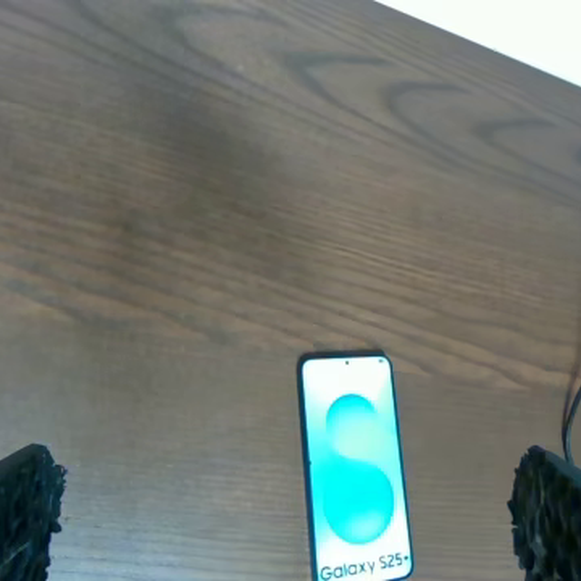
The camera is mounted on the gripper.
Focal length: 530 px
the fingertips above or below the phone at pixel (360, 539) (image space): Above
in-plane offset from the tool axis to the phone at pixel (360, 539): Right: 1.9 in, down: 9.4 in
